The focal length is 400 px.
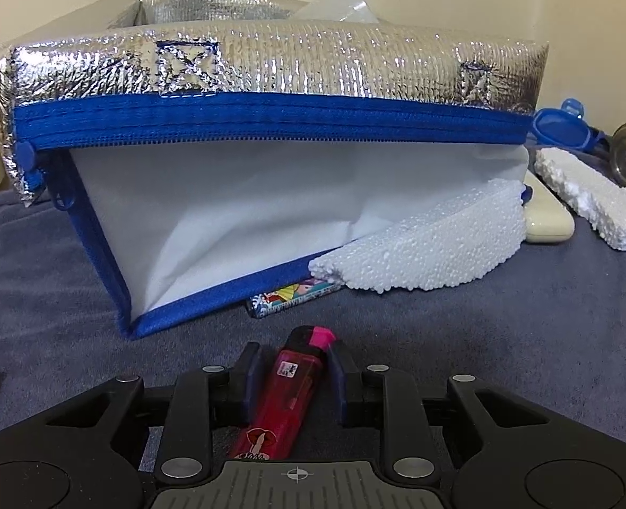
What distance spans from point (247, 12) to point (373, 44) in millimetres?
241

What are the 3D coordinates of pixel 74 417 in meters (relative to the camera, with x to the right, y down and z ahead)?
(-0.054, 0.037, 0.072)

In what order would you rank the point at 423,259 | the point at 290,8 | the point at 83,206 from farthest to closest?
the point at 290,8
the point at 423,259
the point at 83,206

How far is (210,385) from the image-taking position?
0.094 meters

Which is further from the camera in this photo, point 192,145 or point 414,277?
point 414,277

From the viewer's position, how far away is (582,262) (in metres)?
0.215

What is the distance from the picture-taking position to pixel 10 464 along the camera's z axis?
48 mm

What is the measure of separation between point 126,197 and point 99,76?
5.2cm

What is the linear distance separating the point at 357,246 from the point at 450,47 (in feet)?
0.338

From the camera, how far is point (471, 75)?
159 millimetres

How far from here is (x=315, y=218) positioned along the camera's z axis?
0.614 ft

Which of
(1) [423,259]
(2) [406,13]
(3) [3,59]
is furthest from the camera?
(2) [406,13]

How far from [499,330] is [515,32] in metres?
0.481

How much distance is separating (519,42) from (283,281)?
178 millimetres

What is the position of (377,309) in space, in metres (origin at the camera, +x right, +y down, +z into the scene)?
(0.031, 0.026, 0.187)

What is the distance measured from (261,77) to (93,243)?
0.302 ft

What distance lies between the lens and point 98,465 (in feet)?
0.180

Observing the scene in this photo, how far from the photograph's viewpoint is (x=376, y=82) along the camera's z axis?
0.459 ft

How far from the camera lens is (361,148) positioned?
0.169 meters

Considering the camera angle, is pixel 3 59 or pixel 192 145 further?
pixel 192 145

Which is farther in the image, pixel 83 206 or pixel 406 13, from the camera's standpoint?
pixel 406 13

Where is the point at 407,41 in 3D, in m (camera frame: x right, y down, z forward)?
(0.040, -0.088, 0.144)

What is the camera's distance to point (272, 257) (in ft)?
0.617
